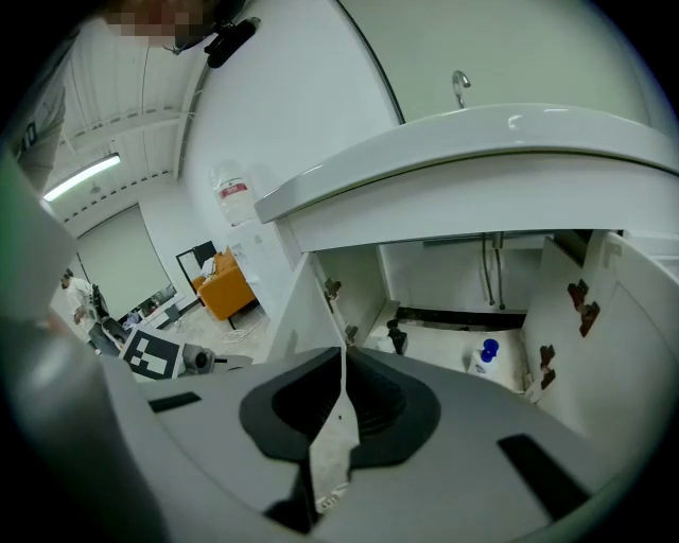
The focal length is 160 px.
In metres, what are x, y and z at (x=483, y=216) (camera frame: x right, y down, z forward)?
(0.166, -0.064, 0.147)

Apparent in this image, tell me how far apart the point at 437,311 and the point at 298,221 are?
0.82 m

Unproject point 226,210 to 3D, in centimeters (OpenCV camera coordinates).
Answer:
(-79.6, -42.2, 93.3)

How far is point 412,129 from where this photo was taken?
0.12 m

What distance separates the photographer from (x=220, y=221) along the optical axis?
1.80 meters

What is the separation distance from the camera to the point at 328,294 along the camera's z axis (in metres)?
0.42

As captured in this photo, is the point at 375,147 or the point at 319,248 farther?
the point at 319,248

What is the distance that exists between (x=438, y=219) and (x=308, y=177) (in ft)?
0.62

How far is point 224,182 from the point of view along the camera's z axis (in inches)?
33.72

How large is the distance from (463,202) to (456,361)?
49.4 cm

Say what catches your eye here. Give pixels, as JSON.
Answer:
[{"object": "bottle", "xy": [487, 353]}]

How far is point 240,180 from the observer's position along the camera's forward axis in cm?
91.5

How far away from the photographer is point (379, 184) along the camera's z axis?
7.73 inches

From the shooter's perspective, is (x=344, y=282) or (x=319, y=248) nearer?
(x=319, y=248)

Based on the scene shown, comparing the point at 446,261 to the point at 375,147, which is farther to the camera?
the point at 446,261

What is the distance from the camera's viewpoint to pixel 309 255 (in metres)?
0.35

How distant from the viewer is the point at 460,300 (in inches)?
26.42

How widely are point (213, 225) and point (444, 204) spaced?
2.87 metres
